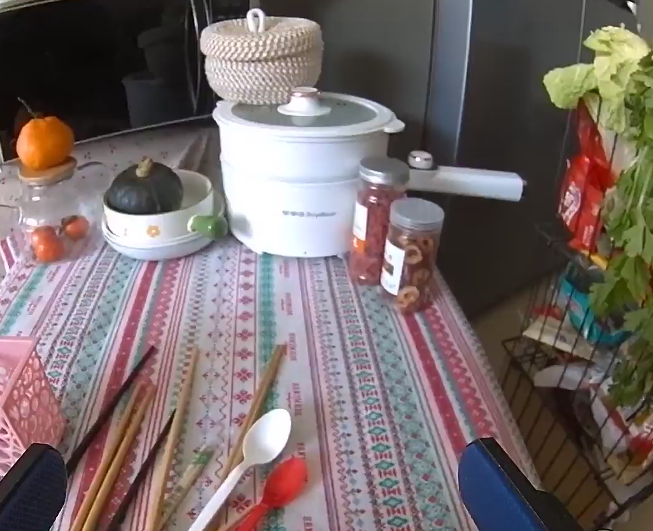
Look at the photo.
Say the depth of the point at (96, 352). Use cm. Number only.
43
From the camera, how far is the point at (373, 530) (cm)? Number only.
30
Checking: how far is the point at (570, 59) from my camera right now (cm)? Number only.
85
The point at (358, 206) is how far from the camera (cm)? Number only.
54
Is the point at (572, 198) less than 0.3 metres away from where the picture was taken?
No
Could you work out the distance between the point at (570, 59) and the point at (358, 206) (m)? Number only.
0.71
